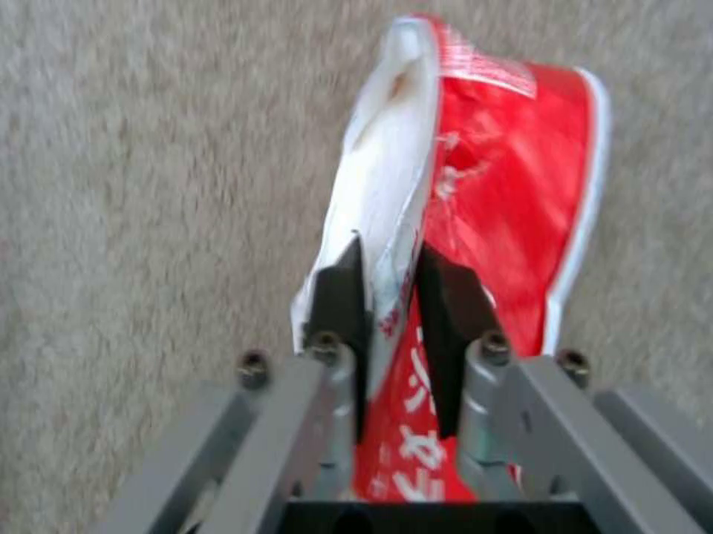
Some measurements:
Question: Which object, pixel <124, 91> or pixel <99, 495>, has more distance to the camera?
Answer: pixel <124, 91>

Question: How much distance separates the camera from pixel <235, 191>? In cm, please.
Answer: about 15.8 cm

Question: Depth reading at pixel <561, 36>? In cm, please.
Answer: about 15.4 cm

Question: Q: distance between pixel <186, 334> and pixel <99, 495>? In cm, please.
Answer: about 6.0 cm

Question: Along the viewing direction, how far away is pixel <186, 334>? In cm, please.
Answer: about 15.1 cm

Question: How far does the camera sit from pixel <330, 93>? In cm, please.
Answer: about 16.0 cm

